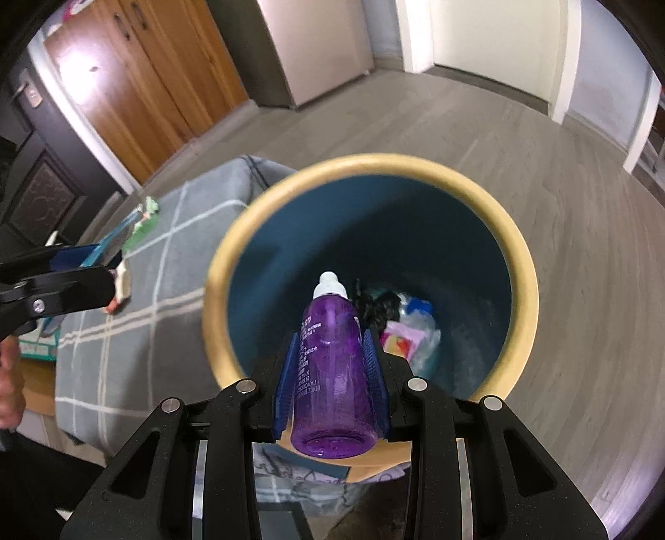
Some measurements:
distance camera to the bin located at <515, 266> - 0.152 meters
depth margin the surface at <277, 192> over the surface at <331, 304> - 0.105 meters
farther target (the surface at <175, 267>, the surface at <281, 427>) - The surface at <175, 267>
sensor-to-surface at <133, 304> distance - 0.264 meters
